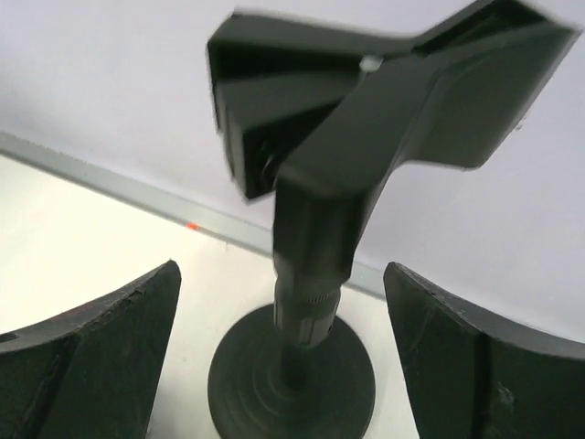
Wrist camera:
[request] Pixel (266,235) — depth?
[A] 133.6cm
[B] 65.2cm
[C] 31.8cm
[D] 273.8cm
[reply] C
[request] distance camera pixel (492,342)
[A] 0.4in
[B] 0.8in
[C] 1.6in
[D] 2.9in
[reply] D
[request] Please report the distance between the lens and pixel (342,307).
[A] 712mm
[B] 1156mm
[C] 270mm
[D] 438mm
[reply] C
